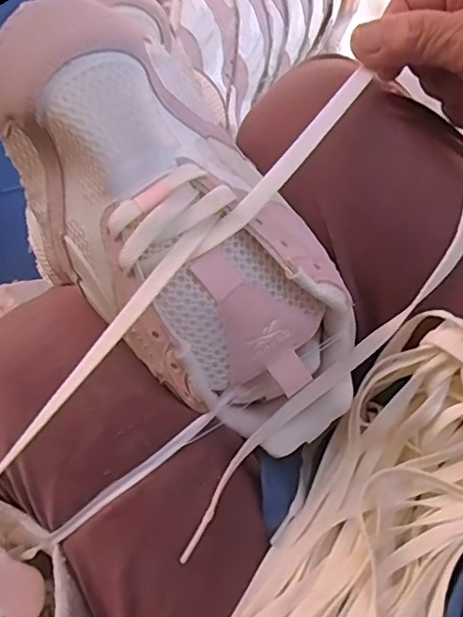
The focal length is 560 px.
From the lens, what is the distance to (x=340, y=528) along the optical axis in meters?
0.280

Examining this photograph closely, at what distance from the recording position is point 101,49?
0.220 meters

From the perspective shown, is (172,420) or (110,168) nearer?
(110,168)

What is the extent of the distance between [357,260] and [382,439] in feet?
0.317

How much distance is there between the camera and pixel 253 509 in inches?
11.12

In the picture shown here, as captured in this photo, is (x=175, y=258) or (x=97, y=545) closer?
(x=175, y=258)

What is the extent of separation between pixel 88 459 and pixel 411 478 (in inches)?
6.36

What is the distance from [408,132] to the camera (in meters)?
0.269

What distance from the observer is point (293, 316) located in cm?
25.6

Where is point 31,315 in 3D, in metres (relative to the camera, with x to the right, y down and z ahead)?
(-0.101, 0.003, 0.282)

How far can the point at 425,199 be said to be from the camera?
26.6cm

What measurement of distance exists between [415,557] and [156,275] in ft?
0.616

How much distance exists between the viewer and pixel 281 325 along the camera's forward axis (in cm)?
25.2

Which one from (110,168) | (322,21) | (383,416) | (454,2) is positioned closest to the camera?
(110,168)

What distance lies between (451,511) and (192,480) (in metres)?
0.130

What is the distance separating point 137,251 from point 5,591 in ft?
0.757

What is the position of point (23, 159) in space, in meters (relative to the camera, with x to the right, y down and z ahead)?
(-0.094, -0.067, 0.252)

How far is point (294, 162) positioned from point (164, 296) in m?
0.083

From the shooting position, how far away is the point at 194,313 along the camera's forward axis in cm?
24.1

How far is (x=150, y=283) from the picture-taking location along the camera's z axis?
0.743ft

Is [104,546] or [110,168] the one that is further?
[104,546]

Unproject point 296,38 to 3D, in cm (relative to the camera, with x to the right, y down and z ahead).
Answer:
(7.7, -32.2, 66.7)

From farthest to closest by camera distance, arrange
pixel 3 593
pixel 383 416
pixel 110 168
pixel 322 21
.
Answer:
pixel 322 21 > pixel 3 593 > pixel 383 416 > pixel 110 168
